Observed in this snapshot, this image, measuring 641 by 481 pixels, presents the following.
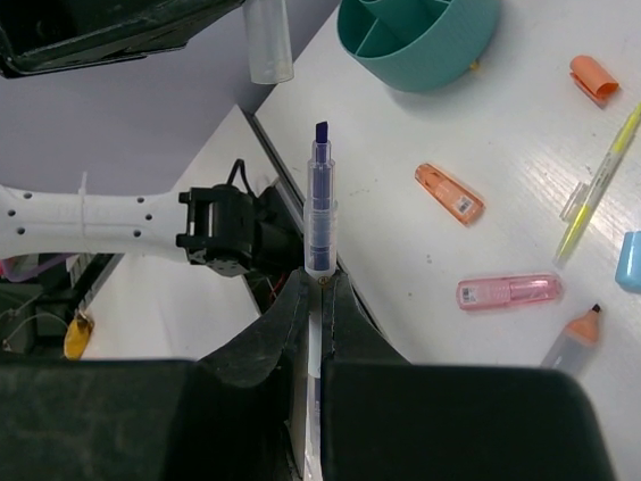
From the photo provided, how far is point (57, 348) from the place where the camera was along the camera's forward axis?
7.888 ft

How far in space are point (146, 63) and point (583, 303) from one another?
615 mm

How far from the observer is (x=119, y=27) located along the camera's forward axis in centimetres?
10.9

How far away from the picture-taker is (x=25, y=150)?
2.146 feet

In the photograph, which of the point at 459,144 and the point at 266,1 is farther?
the point at 459,144

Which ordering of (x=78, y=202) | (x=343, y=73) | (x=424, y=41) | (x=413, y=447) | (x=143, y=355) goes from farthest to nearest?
1. (x=143, y=355)
2. (x=343, y=73)
3. (x=78, y=202)
4. (x=424, y=41)
5. (x=413, y=447)

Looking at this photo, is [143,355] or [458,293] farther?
[143,355]

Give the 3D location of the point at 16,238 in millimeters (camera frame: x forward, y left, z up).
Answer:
(418, 280, 2)

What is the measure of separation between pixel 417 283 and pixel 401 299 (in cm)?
2.4

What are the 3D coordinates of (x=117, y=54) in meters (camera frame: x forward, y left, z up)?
(0.131, 0.060, 0.055)

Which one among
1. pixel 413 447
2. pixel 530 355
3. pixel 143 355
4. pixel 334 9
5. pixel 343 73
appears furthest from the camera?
pixel 143 355

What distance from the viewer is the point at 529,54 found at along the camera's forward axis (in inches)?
16.27

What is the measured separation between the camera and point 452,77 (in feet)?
1.45

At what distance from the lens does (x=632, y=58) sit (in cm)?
35.2

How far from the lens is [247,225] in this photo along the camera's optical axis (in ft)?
1.54

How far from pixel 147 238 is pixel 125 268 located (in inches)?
18.30

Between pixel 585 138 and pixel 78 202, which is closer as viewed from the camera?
pixel 585 138

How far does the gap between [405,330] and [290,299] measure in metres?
0.34

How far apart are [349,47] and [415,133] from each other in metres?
0.12

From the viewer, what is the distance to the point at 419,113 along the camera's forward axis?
48.5cm

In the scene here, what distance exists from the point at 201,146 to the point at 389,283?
17.90 inches

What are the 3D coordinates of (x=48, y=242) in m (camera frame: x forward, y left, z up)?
(0.429, 0.257, -0.002)

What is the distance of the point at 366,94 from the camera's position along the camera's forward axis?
1.792ft
